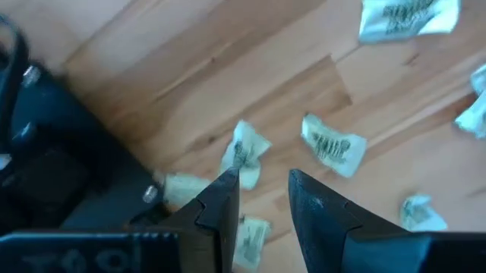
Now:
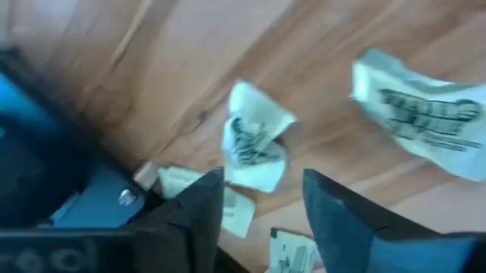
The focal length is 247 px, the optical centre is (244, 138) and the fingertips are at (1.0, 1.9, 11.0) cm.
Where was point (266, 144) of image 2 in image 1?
[253, 159]
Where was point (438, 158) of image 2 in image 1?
[334, 167]
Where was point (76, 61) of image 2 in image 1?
[120, 93]
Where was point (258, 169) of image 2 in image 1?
[245, 175]
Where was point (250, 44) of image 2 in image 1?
[252, 102]
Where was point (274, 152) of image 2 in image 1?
[256, 164]
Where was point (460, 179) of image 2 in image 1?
[341, 178]
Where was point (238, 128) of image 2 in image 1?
[237, 149]
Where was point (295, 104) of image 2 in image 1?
[271, 137]
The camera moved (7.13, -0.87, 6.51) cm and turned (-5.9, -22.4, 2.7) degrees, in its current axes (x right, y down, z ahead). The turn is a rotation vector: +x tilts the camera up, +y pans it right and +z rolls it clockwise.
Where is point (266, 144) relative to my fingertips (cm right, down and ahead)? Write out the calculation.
Same point in image 1: (253, 159)
Lens distortion: small
Corrected for the turn = (253, 159) rotated by (5.9, 22.4, -2.7) degrees = (357, 131)
Disparity in x = 357 - 266 = 91 px
Pixels from centre = 357 - 244 = 113 px
Depth = (focal length * move right - pixels from centre * move ahead) / disparity = (247 * 7.13 - 113 * 6.51) / 91 = (1761.11 - 735.63) / 91 = 1025.48 / 91 = 11.3 cm
Right of the camera = (x - centre x) * depth / focal length = (266 - 244) * 11.3 / 247 = 1.0 cm
Down from the camera = (y - centre y) * depth / focal length = (144 - 138) * 11.3 / 247 = 0.3 cm
From the fingertips = (right, down, depth) - fingertips = (1.0, 0.3, 11.3) - (1.0, 1.9, 11.0) = (0.0, -1.6, 0.3) cm
If I closed now, would that point be between the fingertips? maybe
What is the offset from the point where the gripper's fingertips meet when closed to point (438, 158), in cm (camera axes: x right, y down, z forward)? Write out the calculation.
Same point in image 1: (334, 167)
Lens distortion: small, but the shift is too small to rely on once the turn is undone
Depth by eye: about 9.6 cm
Right of the camera = (x - centre x) * depth / focal length = (438 - 244) * 9.6 / 247 = 7.5 cm
Down from the camera = (y - centre y) * depth / focal length = (158 - 138) * 9.6 / 247 = 0.8 cm
From the fingertips = (right, down, depth) - fingertips = (7.5, 0.8, 9.6) - (1.0, 1.9, 11.0) = (6.5, -1.1, -1.4) cm
If I closed now, would that point be between the fingertips? no
